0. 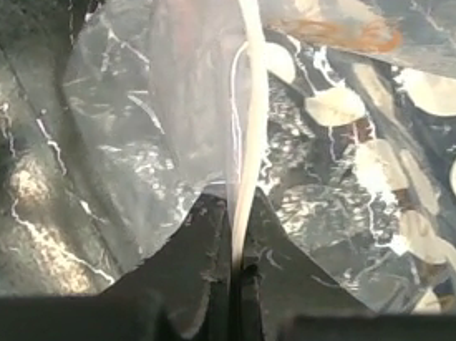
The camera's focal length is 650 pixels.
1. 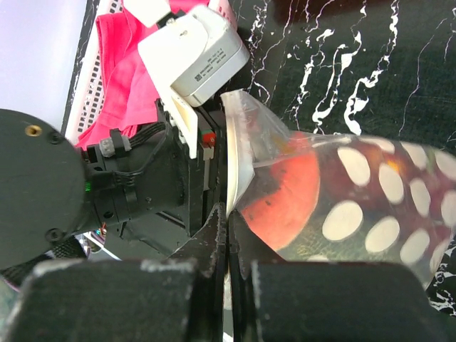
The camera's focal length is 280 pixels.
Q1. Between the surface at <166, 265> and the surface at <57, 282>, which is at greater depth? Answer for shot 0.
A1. The more distant is the surface at <57, 282>.

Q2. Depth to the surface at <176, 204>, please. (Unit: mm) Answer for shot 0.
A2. Maybe 288 millimeters.

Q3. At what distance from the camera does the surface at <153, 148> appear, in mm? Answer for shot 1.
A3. Approximately 188 millimeters.

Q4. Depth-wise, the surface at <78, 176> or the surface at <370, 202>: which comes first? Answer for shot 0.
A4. The surface at <78, 176> is nearer the lens.

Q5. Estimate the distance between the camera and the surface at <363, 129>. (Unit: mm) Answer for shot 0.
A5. Maybe 315 millimeters.

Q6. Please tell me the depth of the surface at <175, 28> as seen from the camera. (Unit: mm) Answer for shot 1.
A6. That's 136 millimeters.

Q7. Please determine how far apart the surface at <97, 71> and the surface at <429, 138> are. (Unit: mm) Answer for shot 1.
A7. Looks like 526 millimeters.

